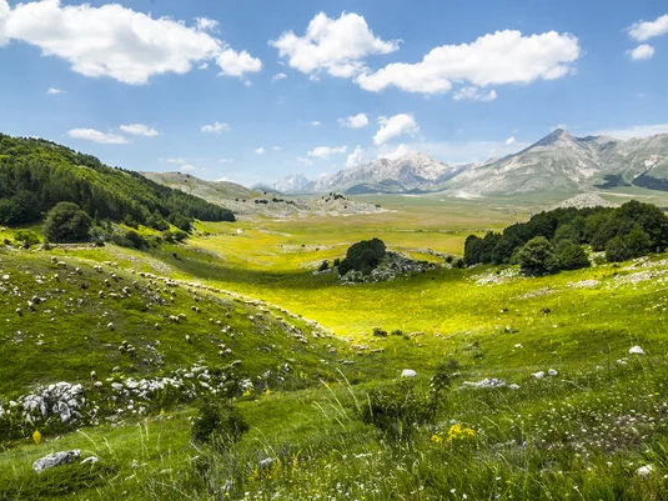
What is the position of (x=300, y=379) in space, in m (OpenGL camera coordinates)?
(-2.53, -9.71, -28.40)

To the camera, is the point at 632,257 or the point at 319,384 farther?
the point at 632,257

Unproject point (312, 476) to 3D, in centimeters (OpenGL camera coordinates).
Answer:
(-38, -412, -685)

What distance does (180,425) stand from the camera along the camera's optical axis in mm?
17142

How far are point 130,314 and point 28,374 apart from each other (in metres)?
8.78

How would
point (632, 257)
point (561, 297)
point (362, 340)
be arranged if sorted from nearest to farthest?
1. point (362, 340)
2. point (561, 297)
3. point (632, 257)

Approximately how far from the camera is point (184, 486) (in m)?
8.86

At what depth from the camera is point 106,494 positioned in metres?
9.89

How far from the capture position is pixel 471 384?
808 inches

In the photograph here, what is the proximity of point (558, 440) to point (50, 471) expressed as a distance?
1401cm

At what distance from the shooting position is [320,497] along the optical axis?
5.40 meters

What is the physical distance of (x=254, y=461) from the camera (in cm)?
904

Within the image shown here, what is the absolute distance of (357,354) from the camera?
38.2 m

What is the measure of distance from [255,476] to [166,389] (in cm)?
1723

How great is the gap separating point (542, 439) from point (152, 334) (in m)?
25.9

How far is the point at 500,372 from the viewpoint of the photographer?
25584mm

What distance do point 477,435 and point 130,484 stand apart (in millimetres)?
9633

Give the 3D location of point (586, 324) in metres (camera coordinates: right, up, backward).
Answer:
(26.60, -7.79, -39.16)

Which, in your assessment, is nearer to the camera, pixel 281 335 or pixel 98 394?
pixel 98 394

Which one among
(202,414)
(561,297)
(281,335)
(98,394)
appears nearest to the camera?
(202,414)

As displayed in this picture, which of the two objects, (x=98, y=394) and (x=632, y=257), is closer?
(x=98, y=394)

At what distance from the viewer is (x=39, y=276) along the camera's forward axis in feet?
89.9

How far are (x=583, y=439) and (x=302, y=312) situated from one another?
191 ft
